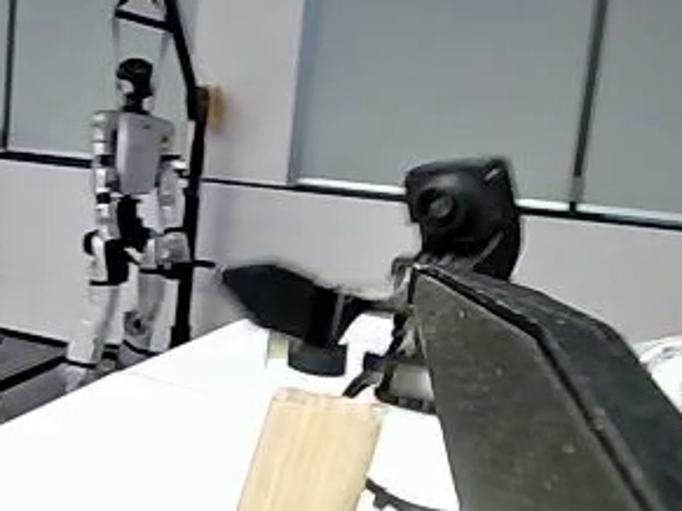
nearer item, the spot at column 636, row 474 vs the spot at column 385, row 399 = the spot at column 636, row 474
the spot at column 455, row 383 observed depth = 9.3 cm
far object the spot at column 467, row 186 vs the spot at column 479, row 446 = the spot at column 467, row 186
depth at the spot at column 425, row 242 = 30.3 cm
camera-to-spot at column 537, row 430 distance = 7.4 cm
